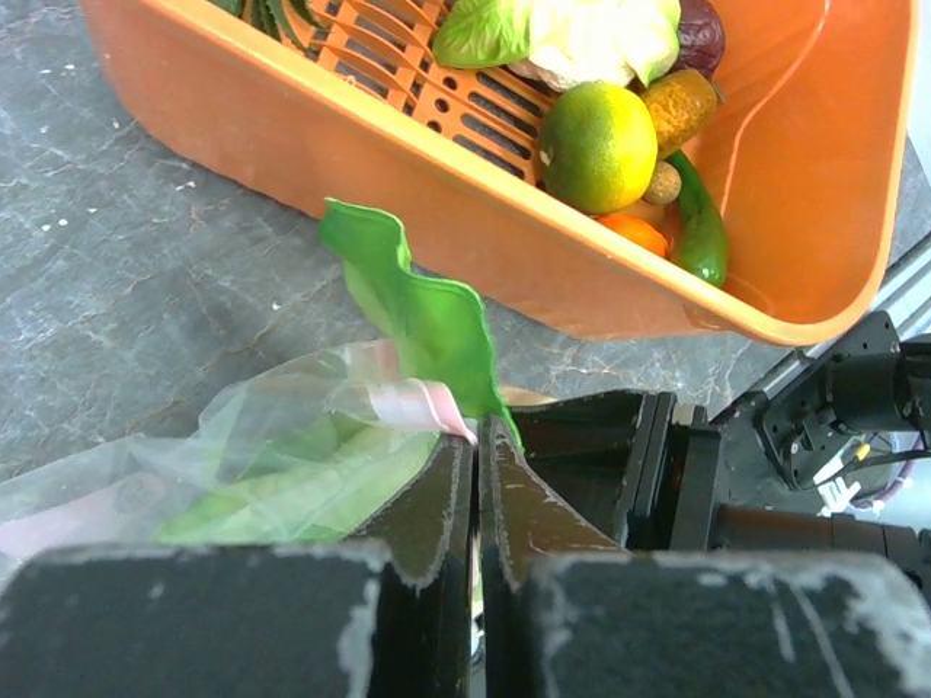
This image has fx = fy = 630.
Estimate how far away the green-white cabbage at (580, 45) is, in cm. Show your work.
Physical span: about 14.1 cm
Edge pixels: (434, 45), (678, 45)
Span in the image = 678 - 434 = 244 px
Depth = focal length * physical span / span in the image = 630 * 14.1 / 244 = 36.4 cm
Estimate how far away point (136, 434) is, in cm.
29.8
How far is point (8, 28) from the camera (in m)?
0.291
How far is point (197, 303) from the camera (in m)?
0.316
